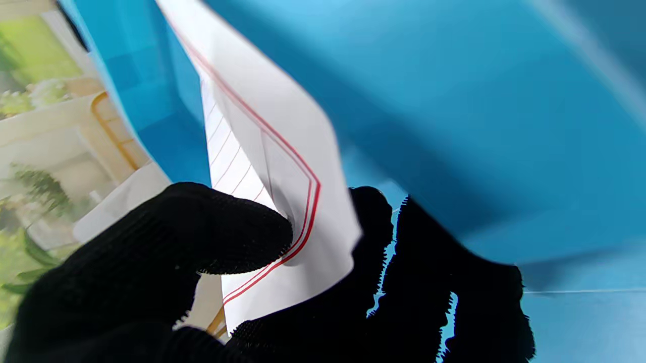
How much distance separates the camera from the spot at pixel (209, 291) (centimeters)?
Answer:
53.5 centimeters.
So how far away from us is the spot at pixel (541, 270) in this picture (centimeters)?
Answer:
10.4 centimeters.
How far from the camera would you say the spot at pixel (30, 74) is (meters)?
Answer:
0.509 meters.
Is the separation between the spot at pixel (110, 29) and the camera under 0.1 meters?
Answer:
No.
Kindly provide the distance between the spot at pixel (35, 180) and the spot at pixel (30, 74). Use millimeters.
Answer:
223 millimeters.
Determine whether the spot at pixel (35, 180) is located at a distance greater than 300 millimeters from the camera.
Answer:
Yes.
